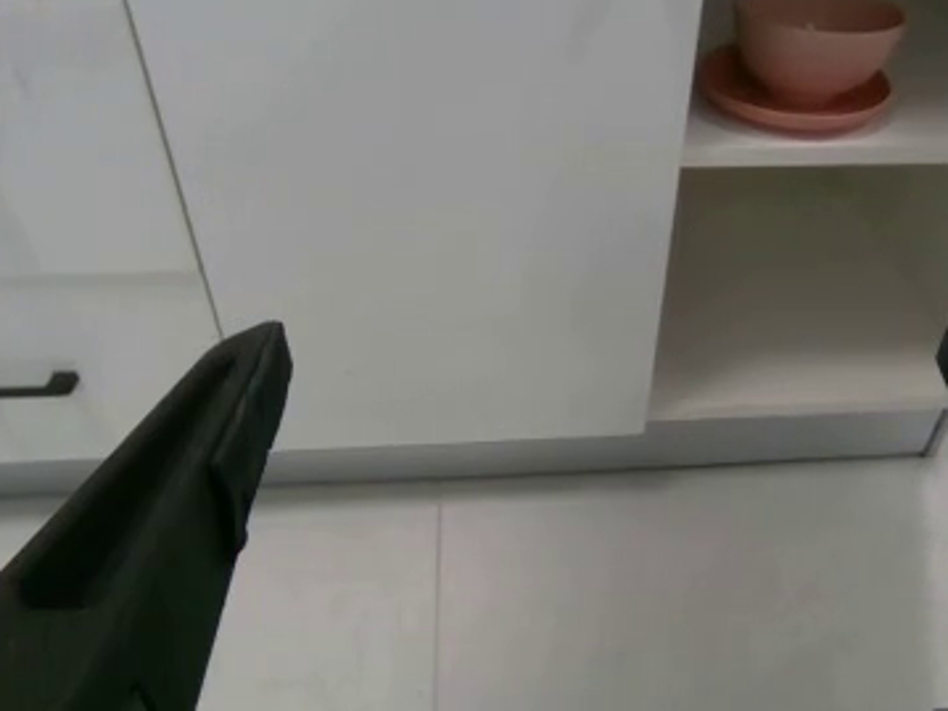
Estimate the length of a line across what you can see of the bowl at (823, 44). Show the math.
True size ≈ 12.8 cm
Endpoints: (740, 44), (896, 44)
Apparent size = 896 - 740 = 156 px
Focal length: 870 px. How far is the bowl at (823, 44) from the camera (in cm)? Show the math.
Depth = focal length · true size / apparent size = 870 · 12.8 / 156 = 71.4 cm
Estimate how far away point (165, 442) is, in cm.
9.9
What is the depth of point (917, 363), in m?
0.94
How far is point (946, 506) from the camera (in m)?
0.95
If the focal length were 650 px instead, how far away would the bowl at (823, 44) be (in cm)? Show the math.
Depth = focal length · true size / apparent size = 650 · 12.8 / 156 = 53.3 cm
